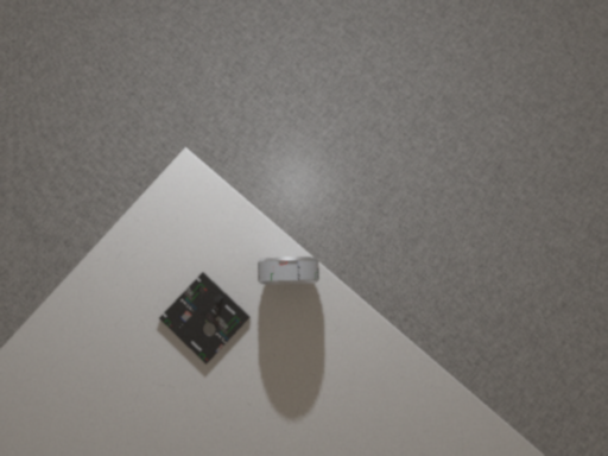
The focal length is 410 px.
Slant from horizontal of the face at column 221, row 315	0 degrees
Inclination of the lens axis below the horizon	84 degrees
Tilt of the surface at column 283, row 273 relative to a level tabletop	8 degrees
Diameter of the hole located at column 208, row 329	2 centimetres
